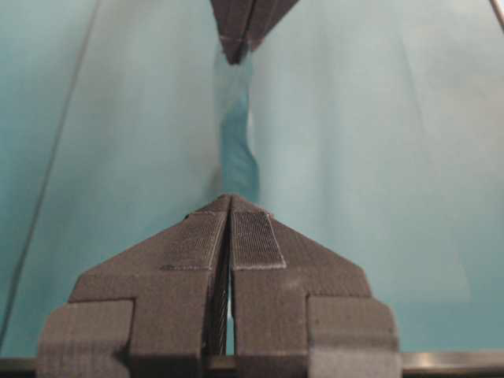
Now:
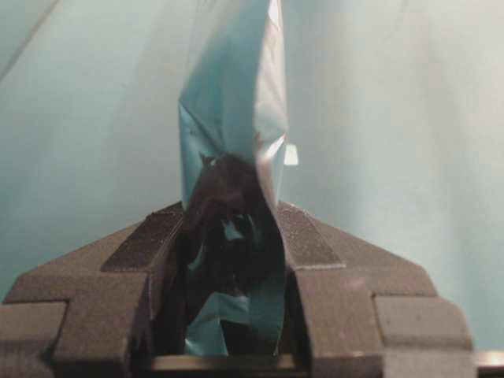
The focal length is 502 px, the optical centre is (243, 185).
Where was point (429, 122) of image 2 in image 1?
[324, 126]
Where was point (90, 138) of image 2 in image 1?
[159, 149]
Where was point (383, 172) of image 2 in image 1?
[297, 155]
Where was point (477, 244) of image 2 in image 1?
[337, 186]
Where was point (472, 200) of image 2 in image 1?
[339, 166]
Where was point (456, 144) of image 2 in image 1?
[336, 137]
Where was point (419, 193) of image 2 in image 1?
[313, 164]
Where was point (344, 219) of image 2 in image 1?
[276, 179]
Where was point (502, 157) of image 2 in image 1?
[359, 142]
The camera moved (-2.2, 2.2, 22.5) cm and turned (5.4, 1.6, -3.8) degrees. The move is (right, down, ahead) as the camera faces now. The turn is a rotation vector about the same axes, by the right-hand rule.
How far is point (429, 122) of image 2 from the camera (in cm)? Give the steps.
Match in image 1: (324, 126)
Lens distortion: small
With the camera's turn undone = (324, 126) rotated by (-5.4, -1.6, 3.8) degrees = (311, 179)
Shift in x = 311 - 429 = -118 px
Pixels from centre = 311 - 243 = 68 px
Depth = (focal length × move right - pixels from centre × move ahead) / shift = (502 × (-2.2) - 68 × 22.5) / (-118) = (-1104.4 - 1530) / (-118) = -2634.4 / (-118) = 22.3 cm
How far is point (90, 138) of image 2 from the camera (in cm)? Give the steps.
Match in image 1: (159, 149)
Lens distortion: small
With the camera's turn undone = (159, 149) rotated by (-5.4, -1.6, 3.8) degrees = (146, 190)
Shift in x = 146 - 90 = 56 px
Pixels from centre = 146 - 243 = -97 px
Depth = (focal length × move right - pixels from centre × move ahead) / shift = (502 × (-2.2) - (-97) × 22.5) / 56 = (-1104.4 - (-2182.5)) / 56 = 1078.1 / 56 = 19.3 cm
